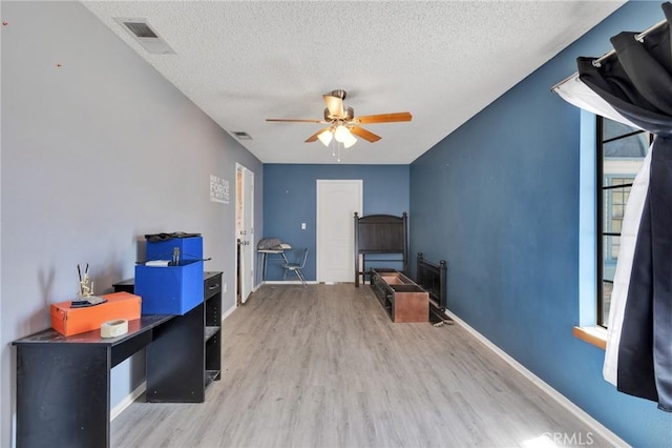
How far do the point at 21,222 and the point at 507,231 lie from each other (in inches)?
125

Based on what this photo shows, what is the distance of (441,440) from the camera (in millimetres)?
1602

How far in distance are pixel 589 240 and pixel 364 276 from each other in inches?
154

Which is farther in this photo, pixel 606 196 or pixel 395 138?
pixel 395 138

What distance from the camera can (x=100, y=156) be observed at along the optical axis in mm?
1647

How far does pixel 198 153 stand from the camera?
111 inches

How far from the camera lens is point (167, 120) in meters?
2.30

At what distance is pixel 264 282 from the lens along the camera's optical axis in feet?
17.9

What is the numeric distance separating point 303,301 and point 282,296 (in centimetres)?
49

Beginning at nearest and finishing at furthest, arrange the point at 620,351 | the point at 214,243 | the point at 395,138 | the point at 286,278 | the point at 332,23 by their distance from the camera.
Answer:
the point at 620,351
the point at 332,23
the point at 214,243
the point at 395,138
the point at 286,278

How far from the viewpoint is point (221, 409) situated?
1.84 meters

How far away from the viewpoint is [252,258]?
190 inches

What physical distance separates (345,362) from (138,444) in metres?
1.50

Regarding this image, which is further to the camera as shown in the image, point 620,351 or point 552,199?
point 552,199

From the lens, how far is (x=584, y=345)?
1.73m

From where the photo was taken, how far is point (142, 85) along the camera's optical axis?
200cm

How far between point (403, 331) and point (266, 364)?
1546 millimetres

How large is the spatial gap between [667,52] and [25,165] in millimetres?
2809

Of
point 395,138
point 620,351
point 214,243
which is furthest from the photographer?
point 395,138

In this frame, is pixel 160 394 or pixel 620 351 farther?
pixel 160 394

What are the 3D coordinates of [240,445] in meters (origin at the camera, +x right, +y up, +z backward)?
(-0.53, -1.23, -1.55)

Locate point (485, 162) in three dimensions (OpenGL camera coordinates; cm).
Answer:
(153, 63, -284)

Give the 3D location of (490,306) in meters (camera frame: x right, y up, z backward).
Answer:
(1.52, -0.81, -2.74)
